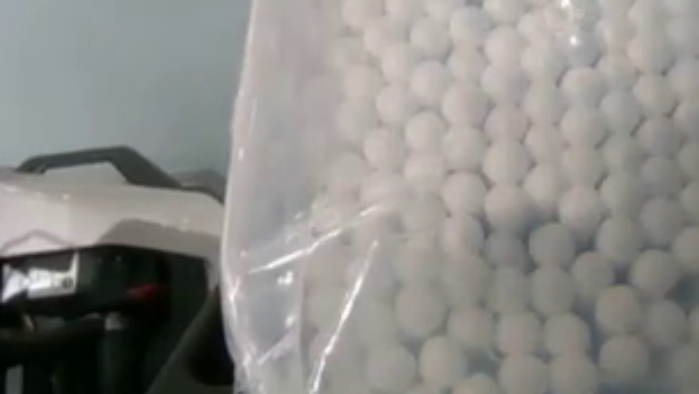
<question>I need to know which is nearer the camera, pixel column 1, row 46 or pixel column 156, row 175.</question>
<answer>Pixel column 156, row 175.</answer>
<question>How far off is pixel column 108, row 122 from whoever took this picture (m)?</question>
<answer>1.146 m.</answer>
<question>Report the point-to-point distance between pixel column 108, row 131 and pixel column 156, row 175. (in m)</question>
<answer>0.176 m.</answer>
<question>How far away from the viewer does pixel column 108, row 131 sit (m)?</question>
<answer>1.136 m.</answer>
<question>what is distance between pixel column 1, row 46 and pixel column 108, row 122
(in m)</question>
<answer>0.215 m.</answer>
